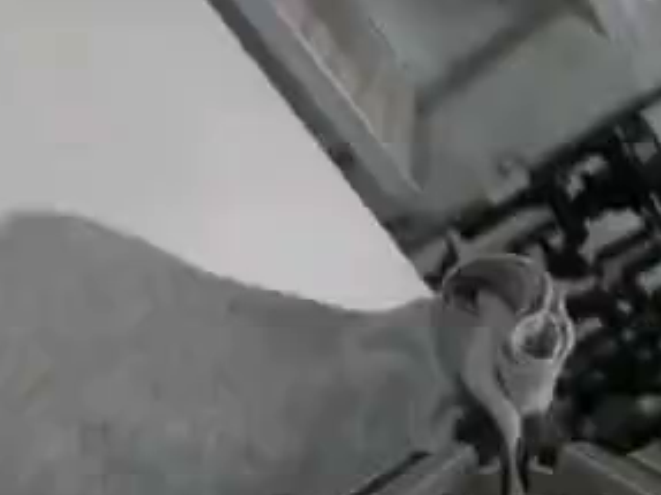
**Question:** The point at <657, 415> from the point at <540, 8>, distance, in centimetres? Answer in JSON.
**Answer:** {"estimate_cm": 85.5}

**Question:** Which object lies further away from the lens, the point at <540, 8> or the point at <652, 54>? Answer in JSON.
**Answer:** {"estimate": "point at <540, 8>"}

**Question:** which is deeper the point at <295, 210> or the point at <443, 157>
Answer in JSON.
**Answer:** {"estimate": "point at <443, 157>"}

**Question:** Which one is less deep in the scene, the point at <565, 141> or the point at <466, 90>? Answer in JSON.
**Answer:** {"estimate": "point at <565, 141>"}

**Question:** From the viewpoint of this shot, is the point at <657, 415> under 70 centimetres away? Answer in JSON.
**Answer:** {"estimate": false}

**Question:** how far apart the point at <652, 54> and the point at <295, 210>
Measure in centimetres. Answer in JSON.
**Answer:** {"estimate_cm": 59.9}

